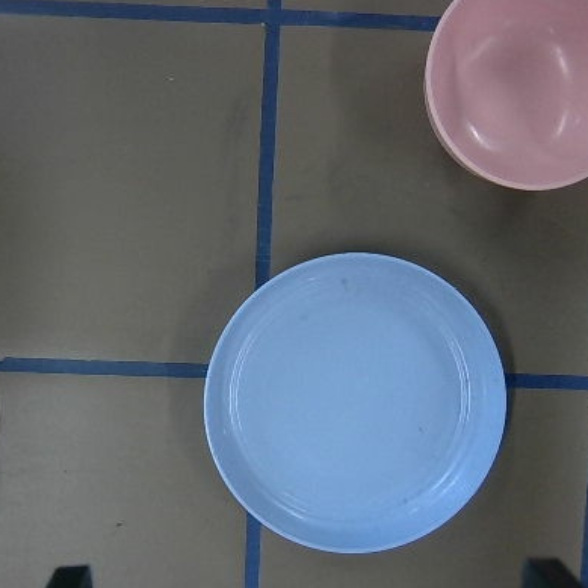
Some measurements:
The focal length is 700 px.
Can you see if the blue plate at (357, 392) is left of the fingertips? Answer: Nope.
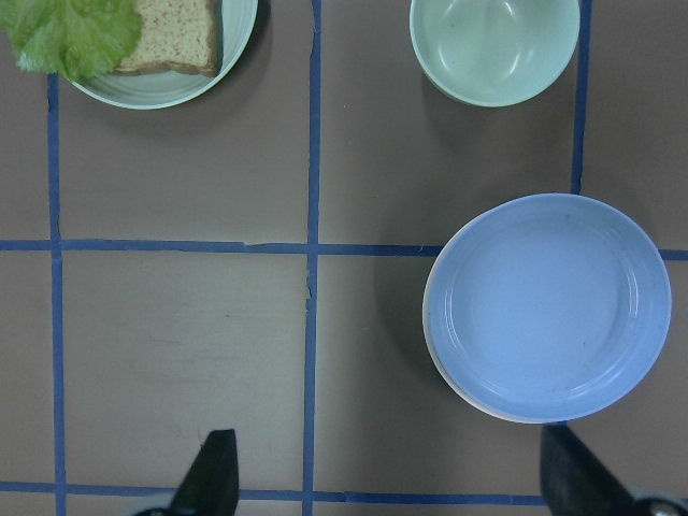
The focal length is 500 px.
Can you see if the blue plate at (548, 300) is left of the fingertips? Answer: Nope.
